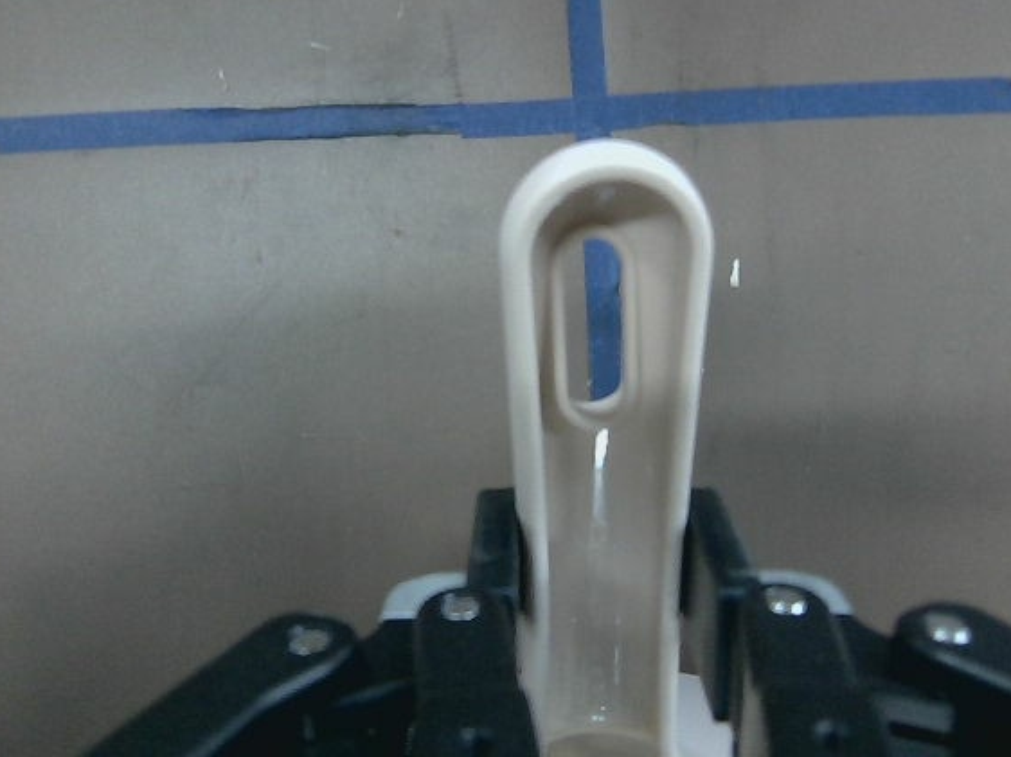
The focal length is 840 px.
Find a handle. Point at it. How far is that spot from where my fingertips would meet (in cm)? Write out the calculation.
Where the fingertips would meet: pixel (602, 527), depth: about 15.9 cm
Handle: pixel (601, 464), depth: about 15.4 cm
Forward = object depth - fingertip depth = 15.4 - 15.9 = -0.5 cm
Right of the fingertips: about 0.0 cm
Down from the fingertips: about -1.3 cm
Distance = sqrt(forward^2 + right^2 + down^2) = sqrt((-0.5)^2 + 0.0^2 + (-1.3)^2) = 1.4 cm
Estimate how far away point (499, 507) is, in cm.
14.5
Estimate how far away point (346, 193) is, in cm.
24.1
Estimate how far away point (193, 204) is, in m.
0.241
